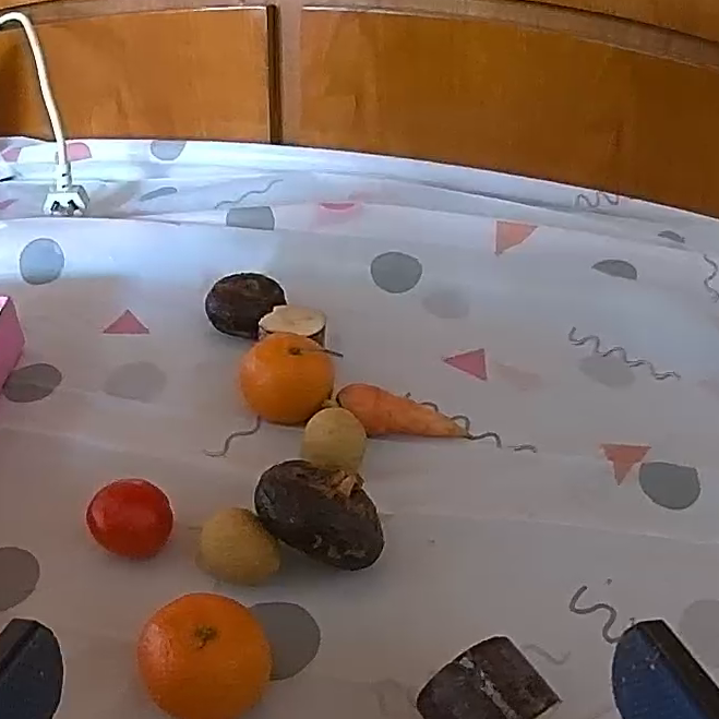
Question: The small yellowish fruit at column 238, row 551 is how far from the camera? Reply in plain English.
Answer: The camera's distance to the small yellowish fruit at column 238, row 551 comes out to 22.7 cm.

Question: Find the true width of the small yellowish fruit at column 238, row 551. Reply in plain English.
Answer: To grasp the small yellowish fruit at column 238, row 551, the gripper must open about 2.9 cm.

